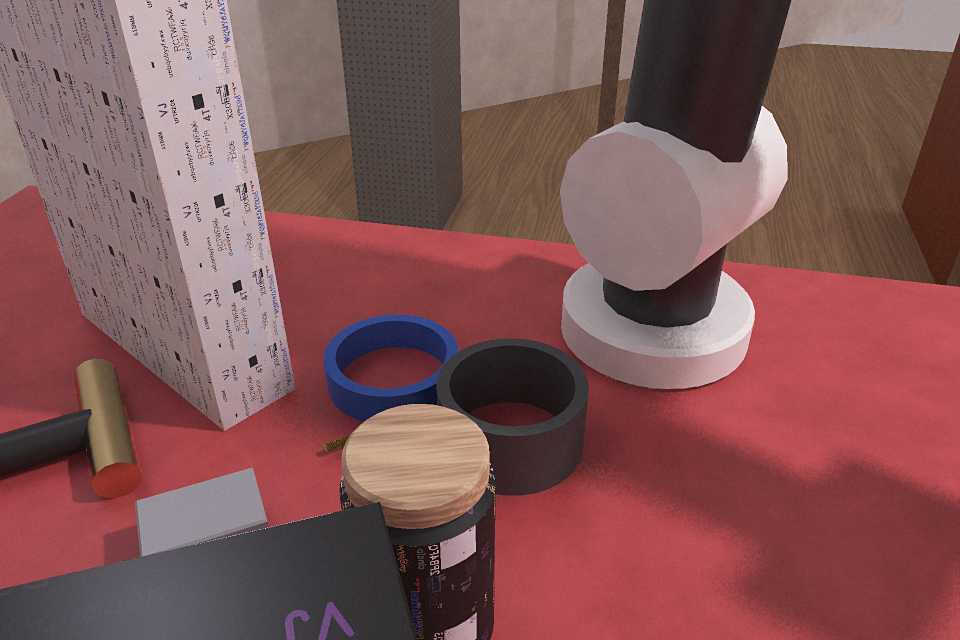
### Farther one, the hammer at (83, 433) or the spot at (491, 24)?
spot at (491, 24)

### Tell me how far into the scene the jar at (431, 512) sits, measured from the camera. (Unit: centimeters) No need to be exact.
31

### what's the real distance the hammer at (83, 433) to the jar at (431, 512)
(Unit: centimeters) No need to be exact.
29

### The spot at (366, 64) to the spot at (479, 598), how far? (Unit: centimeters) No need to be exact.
217

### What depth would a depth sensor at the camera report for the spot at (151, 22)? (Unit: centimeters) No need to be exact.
38

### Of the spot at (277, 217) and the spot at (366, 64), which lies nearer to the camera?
spot at (277, 217)

